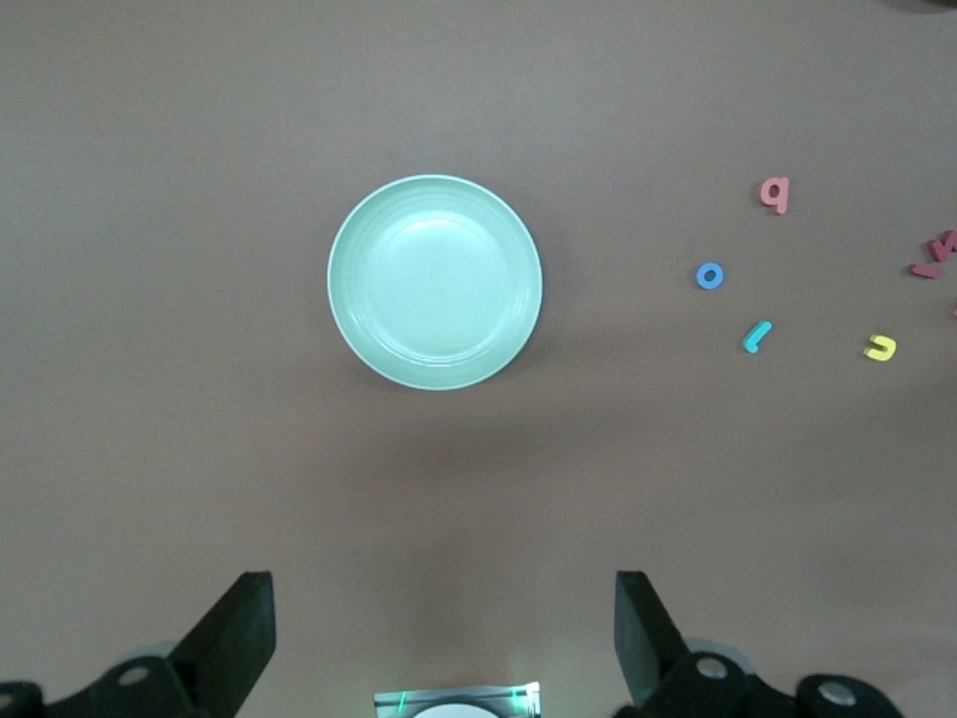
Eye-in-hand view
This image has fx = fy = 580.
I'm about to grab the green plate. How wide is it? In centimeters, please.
19.6 centimeters

